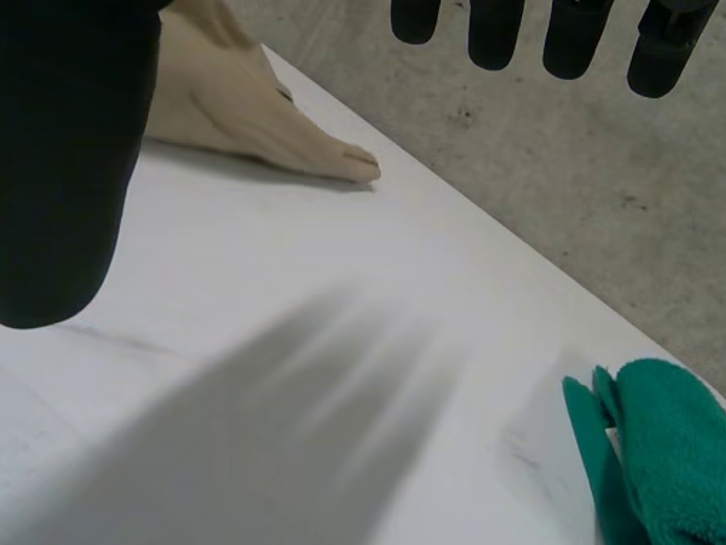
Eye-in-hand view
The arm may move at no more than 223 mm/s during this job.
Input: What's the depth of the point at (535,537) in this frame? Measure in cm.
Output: 25.7 cm
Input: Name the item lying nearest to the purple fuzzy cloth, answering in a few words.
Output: The fuzzy cloth is green, not purple.
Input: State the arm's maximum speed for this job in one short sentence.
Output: The arm's maximum speed is 223 mm/s.
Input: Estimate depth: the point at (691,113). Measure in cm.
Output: 55.2 cm
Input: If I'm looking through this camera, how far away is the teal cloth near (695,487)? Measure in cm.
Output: 25.3 cm
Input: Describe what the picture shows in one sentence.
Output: Black robotic fingers hover over a white surface that holds a fuzzy green cloth and a beige fabric-like item, with a mottled grey floor beyond the edge.
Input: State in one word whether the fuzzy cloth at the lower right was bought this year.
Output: Unknown
